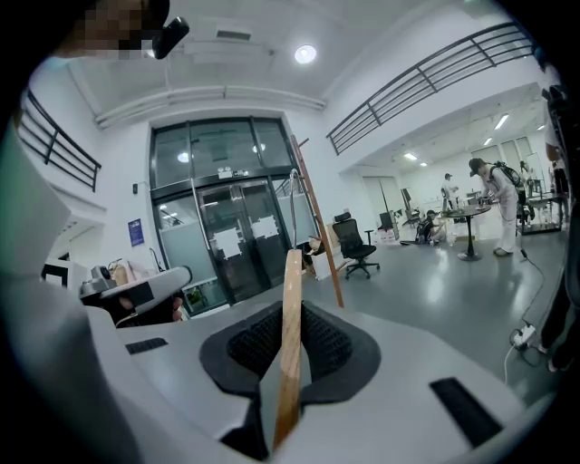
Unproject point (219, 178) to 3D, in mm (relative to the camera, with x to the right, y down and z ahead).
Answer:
(-1651, -1246, 2809)

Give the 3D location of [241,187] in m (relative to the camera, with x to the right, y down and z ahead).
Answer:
(-1.211, -1.112, 3.100)

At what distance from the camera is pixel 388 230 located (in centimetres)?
432.7

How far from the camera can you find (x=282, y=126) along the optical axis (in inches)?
151.49

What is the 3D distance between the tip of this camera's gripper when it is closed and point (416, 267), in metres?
2.787

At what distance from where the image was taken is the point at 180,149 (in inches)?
99.21

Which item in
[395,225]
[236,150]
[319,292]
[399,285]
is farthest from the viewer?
[395,225]

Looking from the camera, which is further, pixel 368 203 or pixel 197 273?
pixel 368 203

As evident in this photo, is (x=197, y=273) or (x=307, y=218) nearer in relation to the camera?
(x=197, y=273)

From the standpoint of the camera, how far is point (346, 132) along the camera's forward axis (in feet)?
11.693

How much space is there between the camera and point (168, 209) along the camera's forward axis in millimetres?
2375

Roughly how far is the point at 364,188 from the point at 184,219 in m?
5.793

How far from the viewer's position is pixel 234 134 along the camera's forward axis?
319.8 cm

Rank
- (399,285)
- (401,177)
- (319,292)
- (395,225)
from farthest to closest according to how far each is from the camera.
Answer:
(401,177), (395,225), (319,292), (399,285)

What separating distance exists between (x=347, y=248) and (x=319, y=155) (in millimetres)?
3025

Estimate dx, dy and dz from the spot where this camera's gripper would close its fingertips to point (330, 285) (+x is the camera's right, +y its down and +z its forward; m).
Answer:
(0.751, 0.965, 2.379)

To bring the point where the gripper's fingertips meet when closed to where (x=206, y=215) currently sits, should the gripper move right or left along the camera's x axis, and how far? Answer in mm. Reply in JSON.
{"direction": "left", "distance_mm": 1868}

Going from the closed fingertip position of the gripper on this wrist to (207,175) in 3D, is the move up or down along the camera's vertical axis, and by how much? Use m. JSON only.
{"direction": "up", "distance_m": 1.434}

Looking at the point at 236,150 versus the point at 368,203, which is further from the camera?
the point at 368,203

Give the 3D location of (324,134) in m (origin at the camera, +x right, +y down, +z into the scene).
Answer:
(1.174, -3.492, 4.154)

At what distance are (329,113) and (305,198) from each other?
332.3 cm

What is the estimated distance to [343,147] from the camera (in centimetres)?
386.8

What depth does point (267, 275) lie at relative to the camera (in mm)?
3172

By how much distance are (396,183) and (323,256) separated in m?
7.073

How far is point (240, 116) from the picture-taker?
10.496 feet

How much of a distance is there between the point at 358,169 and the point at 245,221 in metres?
4.457

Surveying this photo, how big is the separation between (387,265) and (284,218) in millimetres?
2617
